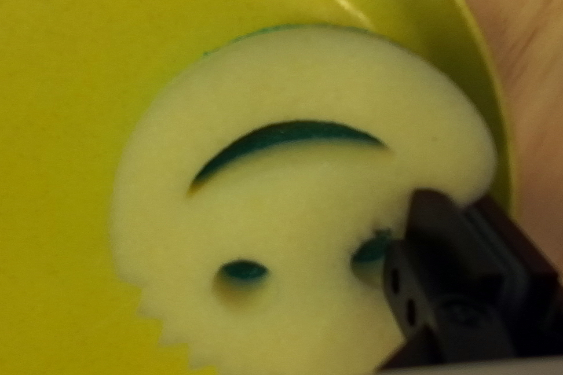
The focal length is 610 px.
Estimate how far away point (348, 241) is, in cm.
15.5
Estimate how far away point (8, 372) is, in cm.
21.9
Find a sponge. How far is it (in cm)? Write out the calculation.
Position in the image: (292, 137)
Endpoints: (193, 366), (380, 37)
Apparent size = sqrt((380 - 193)**2 + (366 - 37)**2) = 378 px
Physical size ~ 9.8 cm
Distance from the camera = focal length * physical size / apparent size = 610 * 9.8 / 378 = 15.8 cm
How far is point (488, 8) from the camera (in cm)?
18.0
